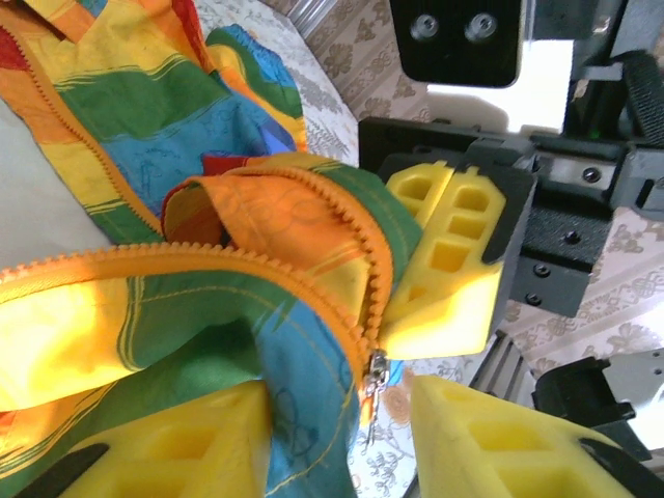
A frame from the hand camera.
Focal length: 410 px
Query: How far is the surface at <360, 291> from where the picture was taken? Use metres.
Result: 0.100
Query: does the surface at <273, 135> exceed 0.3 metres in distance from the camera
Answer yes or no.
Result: Yes.
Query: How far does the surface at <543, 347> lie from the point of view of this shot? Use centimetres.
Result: 66.8
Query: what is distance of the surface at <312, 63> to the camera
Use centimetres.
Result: 73.9
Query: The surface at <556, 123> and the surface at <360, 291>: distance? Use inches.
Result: 4.2
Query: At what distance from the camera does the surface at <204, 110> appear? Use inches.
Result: 14.0
